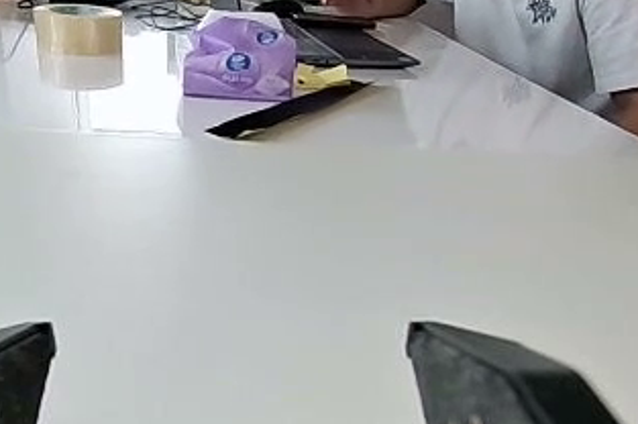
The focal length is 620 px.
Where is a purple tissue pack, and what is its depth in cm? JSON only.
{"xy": [239, 58], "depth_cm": 61.2}
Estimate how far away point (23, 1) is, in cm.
98.9
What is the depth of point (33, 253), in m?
0.33
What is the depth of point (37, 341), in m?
0.10
